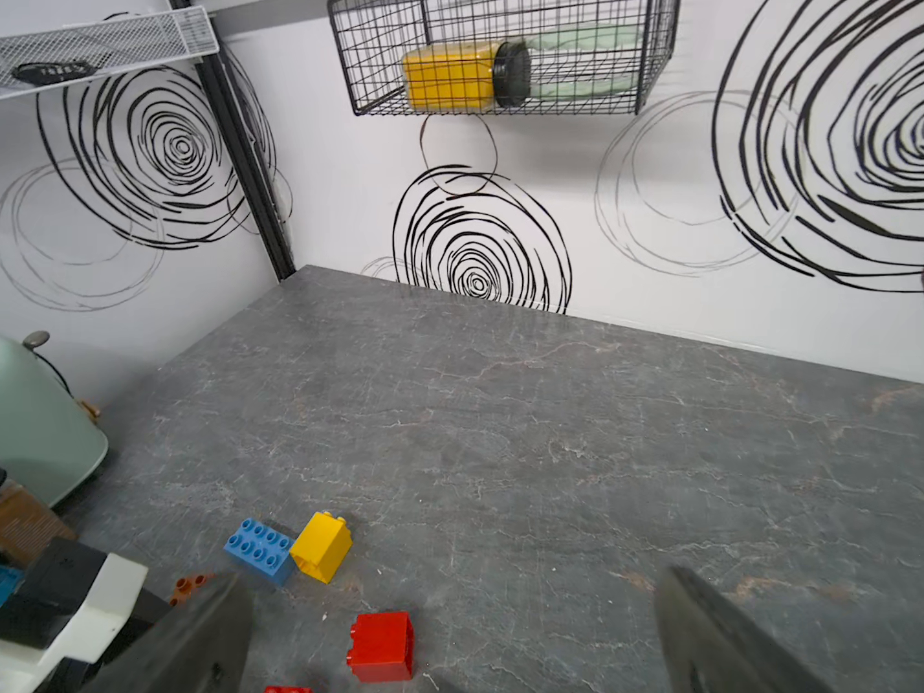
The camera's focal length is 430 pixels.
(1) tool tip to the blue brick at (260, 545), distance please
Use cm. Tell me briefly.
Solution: 36.5 centimeters, roughly.
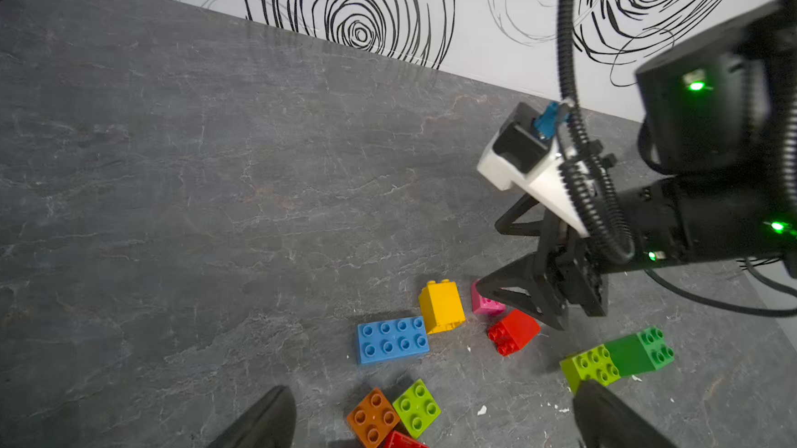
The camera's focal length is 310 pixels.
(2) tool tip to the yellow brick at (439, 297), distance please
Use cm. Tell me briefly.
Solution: 20.8 centimeters, roughly.
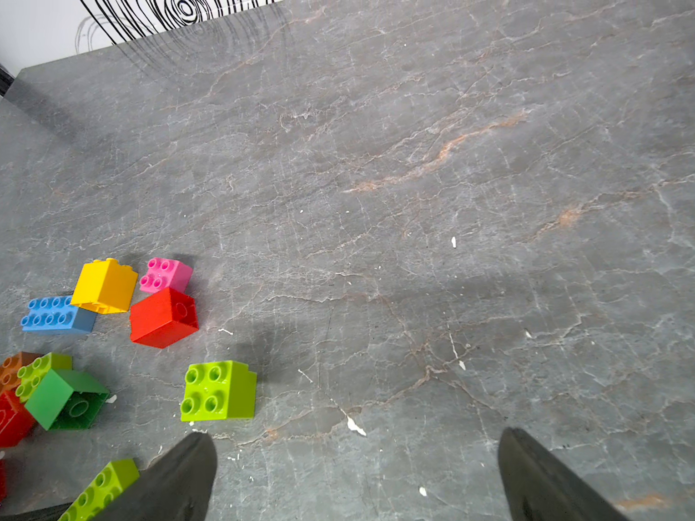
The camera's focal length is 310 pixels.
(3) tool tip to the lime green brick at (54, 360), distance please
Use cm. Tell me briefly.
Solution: 33.6 centimeters, roughly.
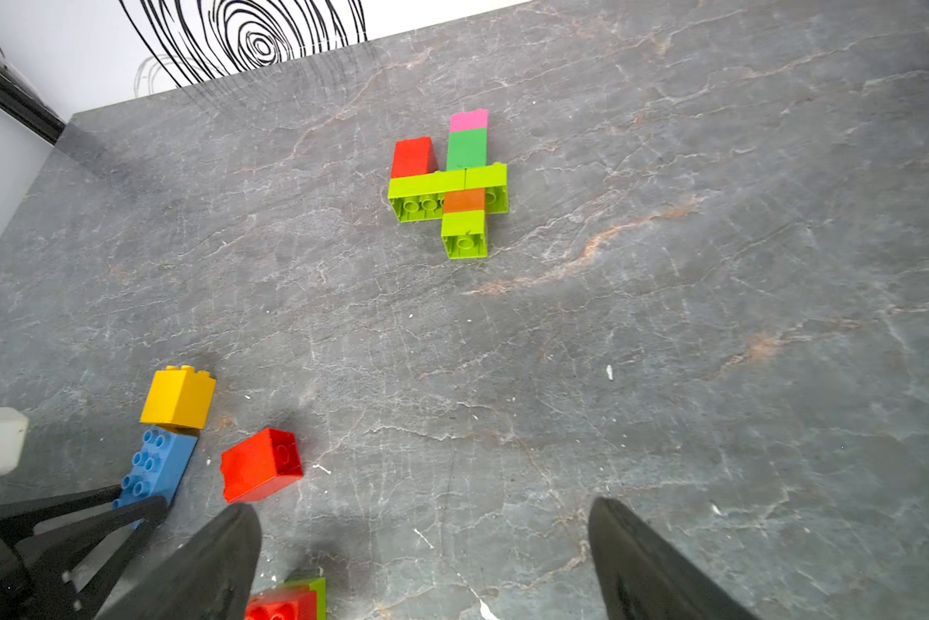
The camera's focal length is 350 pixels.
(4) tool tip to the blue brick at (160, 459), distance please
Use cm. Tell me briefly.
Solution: 27.2 centimeters, roughly.
